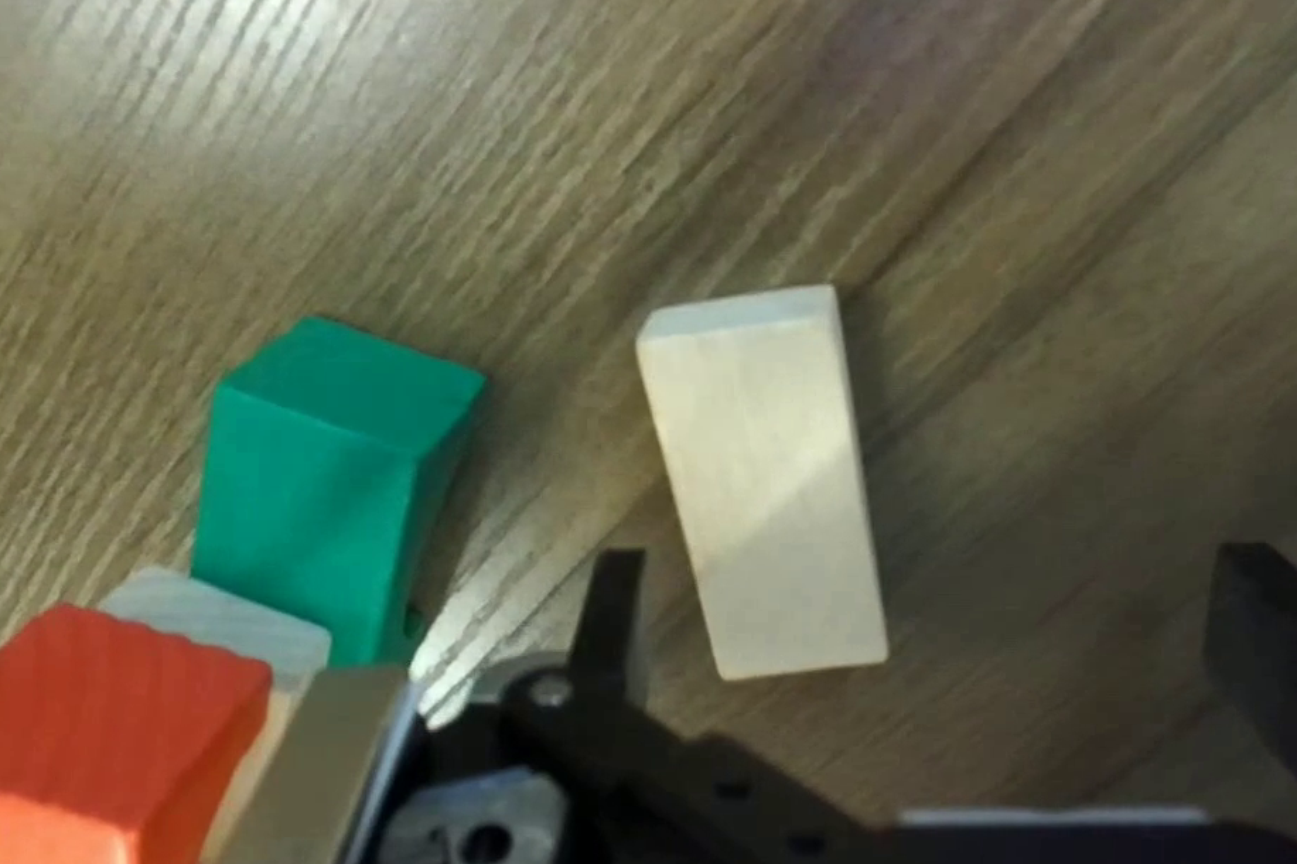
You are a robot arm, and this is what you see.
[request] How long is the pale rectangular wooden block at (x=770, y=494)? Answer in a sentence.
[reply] The object referred to as the pale rectangular wooden block at (x=770, y=494) is roughly 61mm long.
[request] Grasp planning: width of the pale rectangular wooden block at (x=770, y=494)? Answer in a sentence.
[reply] The pale rectangular wooden block at (x=770, y=494) has a width of 28mm.
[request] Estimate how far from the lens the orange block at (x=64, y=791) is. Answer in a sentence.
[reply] In camera coordinates, the orange block at (x=64, y=791) has a depth of 113mm.
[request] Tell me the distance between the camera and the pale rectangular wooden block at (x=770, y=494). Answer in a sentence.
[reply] The distance between the lens and the pale rectangular wooden block at (x=770, y=494) is 153mm.
